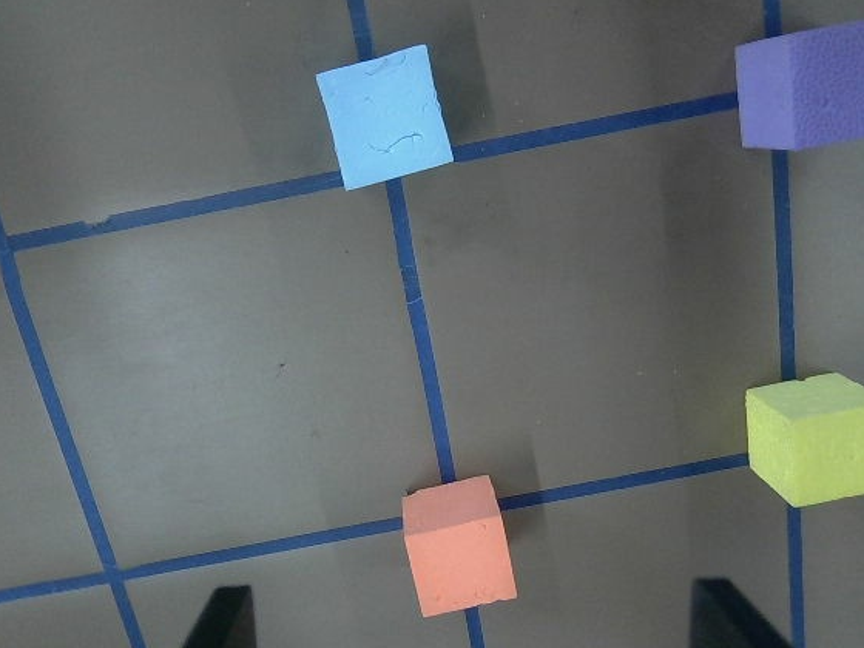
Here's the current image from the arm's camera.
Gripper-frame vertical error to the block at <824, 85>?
up by 6.5 inches
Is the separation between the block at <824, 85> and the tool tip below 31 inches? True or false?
true
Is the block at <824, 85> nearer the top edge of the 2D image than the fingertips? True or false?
true
